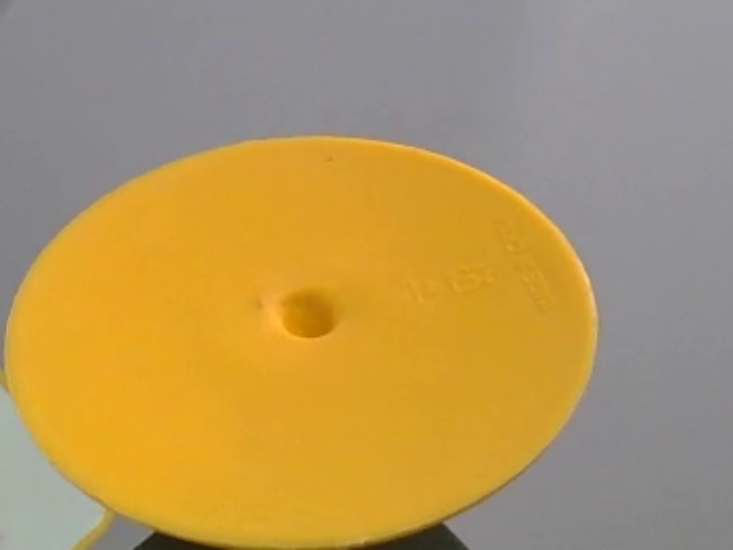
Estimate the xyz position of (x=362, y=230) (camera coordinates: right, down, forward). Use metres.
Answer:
(-0.001, -0.006, 0.111)

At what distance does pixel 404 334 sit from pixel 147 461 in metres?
0.03

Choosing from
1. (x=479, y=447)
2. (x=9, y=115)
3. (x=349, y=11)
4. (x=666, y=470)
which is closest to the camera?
(x=479, y=447)

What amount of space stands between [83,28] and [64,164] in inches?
4.56

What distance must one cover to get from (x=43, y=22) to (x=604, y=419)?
563 mm

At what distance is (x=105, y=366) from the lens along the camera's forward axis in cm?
9.9

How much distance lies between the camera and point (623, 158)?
589 mm

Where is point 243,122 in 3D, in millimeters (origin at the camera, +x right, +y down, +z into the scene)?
(-97, -120, 665)

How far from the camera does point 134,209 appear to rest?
0.374 ft

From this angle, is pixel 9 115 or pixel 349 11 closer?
pixel 349 11

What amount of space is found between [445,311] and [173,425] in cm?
3.5

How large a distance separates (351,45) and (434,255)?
566 millimetres

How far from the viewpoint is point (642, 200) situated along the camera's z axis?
583 mm

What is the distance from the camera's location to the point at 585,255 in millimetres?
589

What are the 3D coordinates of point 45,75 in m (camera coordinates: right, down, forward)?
(-0.273, -0.169, 0.715)

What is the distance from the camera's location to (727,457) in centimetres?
55.5

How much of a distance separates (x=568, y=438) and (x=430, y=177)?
1.639 ft

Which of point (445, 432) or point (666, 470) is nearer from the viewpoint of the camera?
point (445, 432)

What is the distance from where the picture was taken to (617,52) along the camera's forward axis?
0.60 m

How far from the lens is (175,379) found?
0.10m

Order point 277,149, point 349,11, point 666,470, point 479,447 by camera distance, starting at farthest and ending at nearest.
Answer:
point 349,11 → point 666,470 → point 277,149 → point 479,447

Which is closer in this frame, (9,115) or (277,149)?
(277,149)

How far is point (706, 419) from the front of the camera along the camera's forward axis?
56.0 cm
